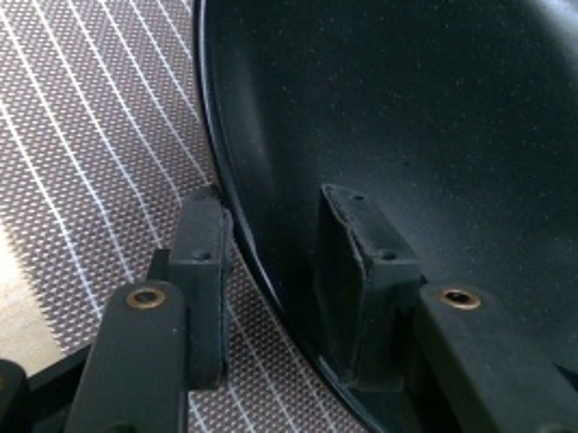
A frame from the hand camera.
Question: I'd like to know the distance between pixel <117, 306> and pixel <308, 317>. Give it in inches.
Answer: 1.7

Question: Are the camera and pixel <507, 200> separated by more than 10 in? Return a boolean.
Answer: false

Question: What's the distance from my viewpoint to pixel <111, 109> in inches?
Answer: 6.0

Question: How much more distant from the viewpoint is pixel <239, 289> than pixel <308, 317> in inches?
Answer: 2.1

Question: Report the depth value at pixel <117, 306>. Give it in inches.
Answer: 2.6

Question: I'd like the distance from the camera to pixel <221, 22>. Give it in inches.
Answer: 4.7

